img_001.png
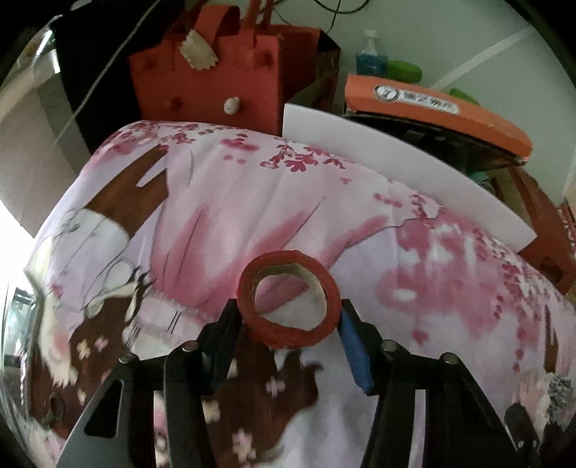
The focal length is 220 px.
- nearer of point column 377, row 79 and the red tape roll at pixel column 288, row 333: the red tape roll at pixel column 288, row 333
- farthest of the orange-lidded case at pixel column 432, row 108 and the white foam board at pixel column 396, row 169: the white foam board
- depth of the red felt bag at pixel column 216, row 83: 22.9 cm
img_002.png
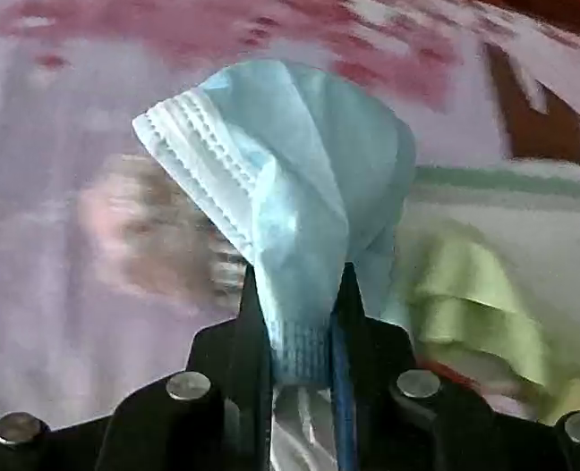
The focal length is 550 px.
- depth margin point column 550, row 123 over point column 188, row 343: 13.3 cm
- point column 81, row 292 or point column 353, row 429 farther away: point column 81, row 292
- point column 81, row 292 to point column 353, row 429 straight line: 16.5 cm
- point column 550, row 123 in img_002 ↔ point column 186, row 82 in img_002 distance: 24.8 cm
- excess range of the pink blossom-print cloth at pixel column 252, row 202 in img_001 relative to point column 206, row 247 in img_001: 2.4 cm
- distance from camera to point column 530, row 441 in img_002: 7.2 cm
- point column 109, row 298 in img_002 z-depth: 21.6 cm
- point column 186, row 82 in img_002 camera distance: 28.1 cm
